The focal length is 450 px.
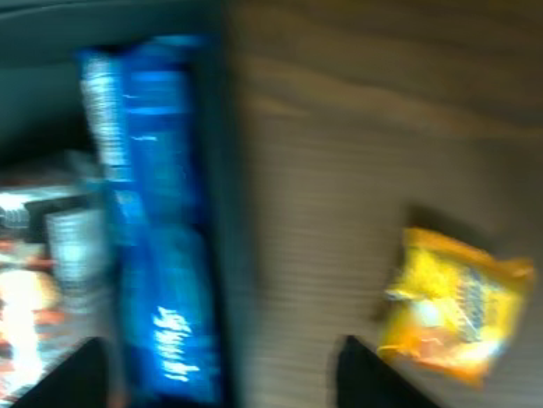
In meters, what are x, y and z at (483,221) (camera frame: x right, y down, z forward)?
(0.118, 0.010, 0.269)

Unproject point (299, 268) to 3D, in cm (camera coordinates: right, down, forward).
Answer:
(1.4, 3.5, 24.9)

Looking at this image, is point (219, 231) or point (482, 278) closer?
point (219, 231)

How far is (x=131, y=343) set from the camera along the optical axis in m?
0.19

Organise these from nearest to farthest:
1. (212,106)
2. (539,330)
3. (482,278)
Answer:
(212,106) → (482,278) → (539,330)

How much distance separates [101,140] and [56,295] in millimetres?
64

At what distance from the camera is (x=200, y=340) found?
0.19 metres

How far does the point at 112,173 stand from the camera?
178mm

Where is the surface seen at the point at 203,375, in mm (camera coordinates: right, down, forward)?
(-30, 75, 196)

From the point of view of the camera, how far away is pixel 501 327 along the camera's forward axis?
0.23m

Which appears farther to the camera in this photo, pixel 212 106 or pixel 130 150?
pixel 212 106

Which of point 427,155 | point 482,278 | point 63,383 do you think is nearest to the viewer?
point 63,383

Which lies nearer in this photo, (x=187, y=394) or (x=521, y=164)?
(x=187, y=394)

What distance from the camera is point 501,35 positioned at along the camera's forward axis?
25.7 centimetres

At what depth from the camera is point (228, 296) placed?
20.4 centimetres

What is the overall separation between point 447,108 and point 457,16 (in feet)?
0.16

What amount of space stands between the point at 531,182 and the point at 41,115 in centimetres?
26.6

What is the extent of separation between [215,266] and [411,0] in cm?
17.0

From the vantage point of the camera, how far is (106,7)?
0.14 metres

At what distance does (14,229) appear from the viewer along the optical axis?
156 millimetres

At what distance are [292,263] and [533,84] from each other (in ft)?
0.54

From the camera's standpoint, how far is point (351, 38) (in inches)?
9.44

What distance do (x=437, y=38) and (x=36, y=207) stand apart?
8.45 inches
